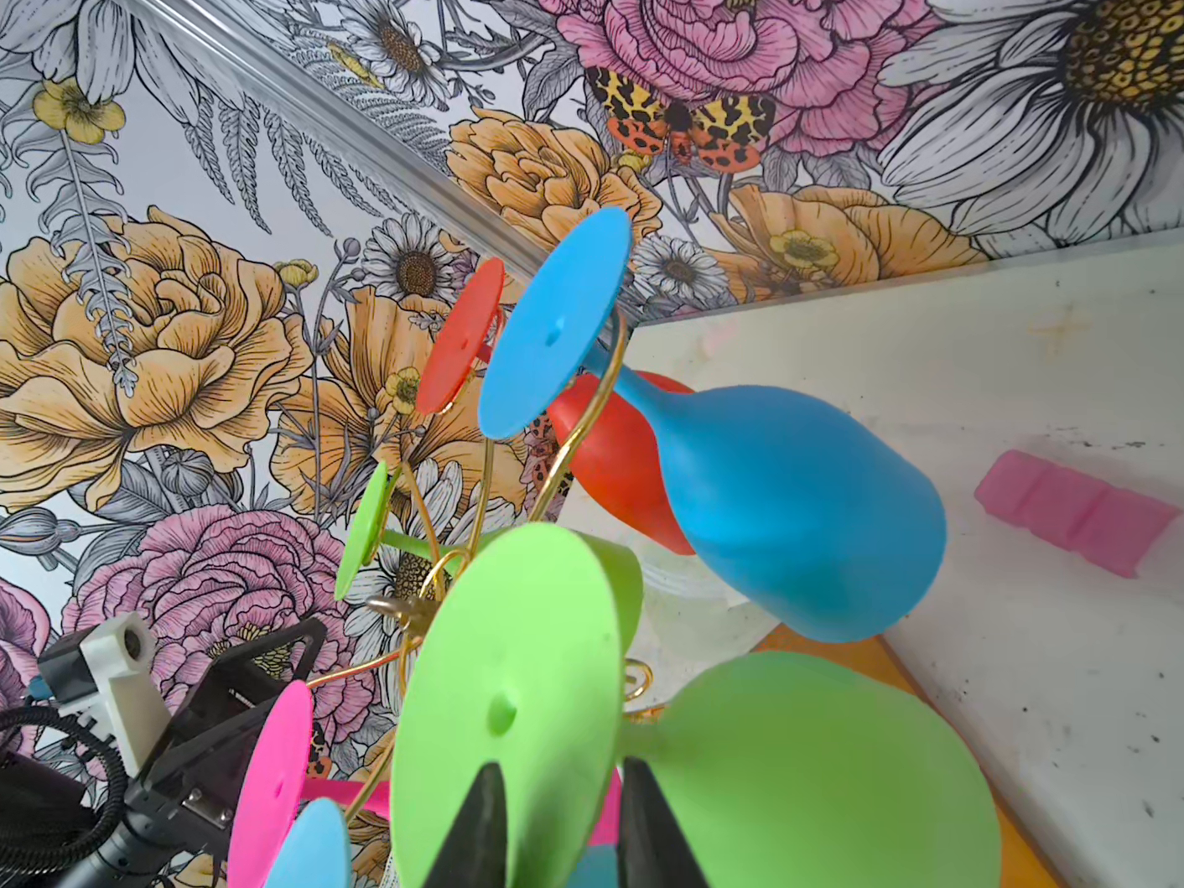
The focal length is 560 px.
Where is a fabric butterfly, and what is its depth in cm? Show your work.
Pixel: (719, 131)
Opposite edges: (607, 111), (765, 139)
Span in the image = sqrt((765 - 607)**2 + (139 - 111)**2) = 160 px
Actual span ~ 13.8 cm
Depth = focal length * actual span / span in the image = 560 * 13.8 / 160 = 48.3 cm
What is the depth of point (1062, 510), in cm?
32.6
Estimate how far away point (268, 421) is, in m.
0.683
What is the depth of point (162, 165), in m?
0.616
